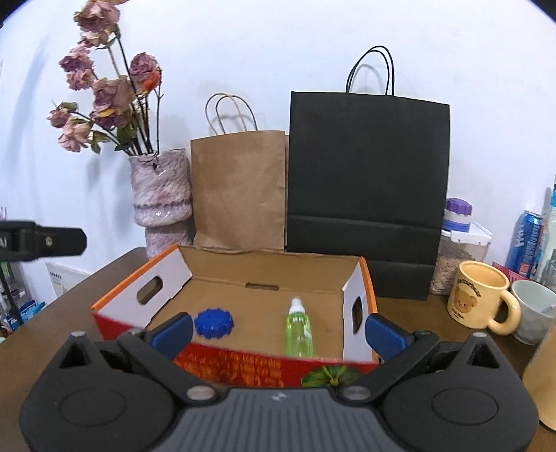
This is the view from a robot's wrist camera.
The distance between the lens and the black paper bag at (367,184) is 15.2 inches.
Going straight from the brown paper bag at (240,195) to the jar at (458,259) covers 16.1 inches.
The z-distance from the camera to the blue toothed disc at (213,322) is 13.1 inches.
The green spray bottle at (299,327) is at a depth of 12.2 inches.
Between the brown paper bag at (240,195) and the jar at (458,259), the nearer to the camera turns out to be the jar.
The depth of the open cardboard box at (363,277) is 13.8 inches.
